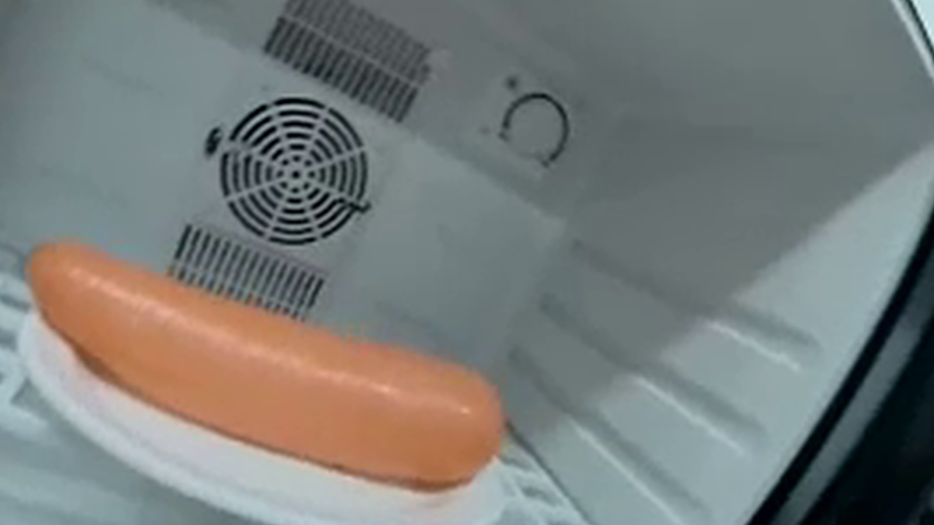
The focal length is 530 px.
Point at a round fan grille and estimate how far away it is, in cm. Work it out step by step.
Position in the image: (295, 162)
Opposite edges: (295, 99), (295, 243)
Span in the image = 243 − 99 = 144 px
Physical span ≈ 8.0 cm
Distance from the camera = focal length × physical span ÷ span in the image = 530 × 8.0 ÷ 144 = 29.4 cm
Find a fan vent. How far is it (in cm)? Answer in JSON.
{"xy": [327, 40], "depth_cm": 26.5}
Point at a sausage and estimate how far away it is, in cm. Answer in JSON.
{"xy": [232, 369], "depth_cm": 15.1}
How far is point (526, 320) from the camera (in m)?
0.346
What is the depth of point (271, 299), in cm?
30.5
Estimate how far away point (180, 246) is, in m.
0.279
